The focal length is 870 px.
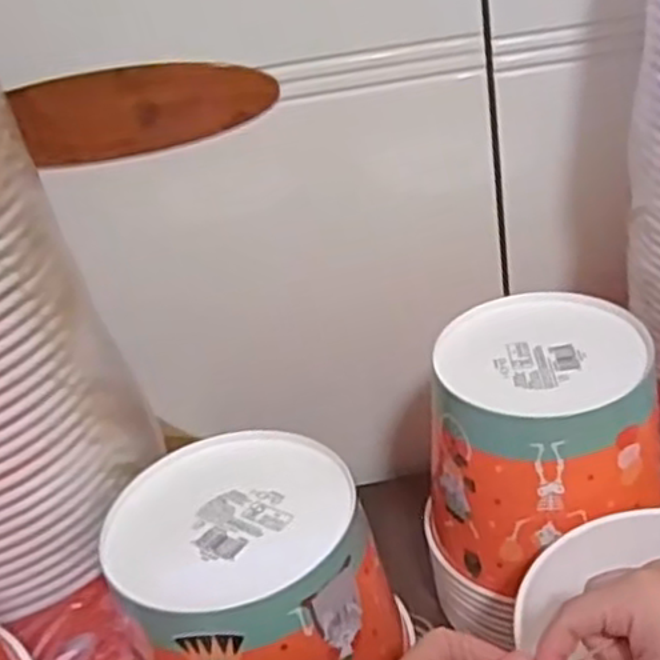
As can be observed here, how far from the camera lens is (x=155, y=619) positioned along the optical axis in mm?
426

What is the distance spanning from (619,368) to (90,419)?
0.966 ft

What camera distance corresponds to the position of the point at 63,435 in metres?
0.484

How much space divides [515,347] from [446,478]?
0.091m

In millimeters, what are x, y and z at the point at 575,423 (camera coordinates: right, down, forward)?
(134, 51, 452)

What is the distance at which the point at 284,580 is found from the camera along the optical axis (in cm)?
42.5

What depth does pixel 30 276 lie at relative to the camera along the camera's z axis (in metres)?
0.458

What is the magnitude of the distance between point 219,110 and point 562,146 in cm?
22.5

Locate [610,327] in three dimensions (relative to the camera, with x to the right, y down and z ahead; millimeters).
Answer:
(175, -2, 519)

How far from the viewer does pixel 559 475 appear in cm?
46.0

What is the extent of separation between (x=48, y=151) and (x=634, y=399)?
37.8 cm

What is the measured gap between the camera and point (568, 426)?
0.451 m

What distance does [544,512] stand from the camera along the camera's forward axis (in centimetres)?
47.5

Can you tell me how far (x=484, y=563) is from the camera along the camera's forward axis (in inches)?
20.07

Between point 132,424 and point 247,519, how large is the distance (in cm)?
9.1

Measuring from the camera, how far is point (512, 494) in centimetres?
47.8

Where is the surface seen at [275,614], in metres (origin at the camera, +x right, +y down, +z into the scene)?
(-0.025, 0.138, 0.418)
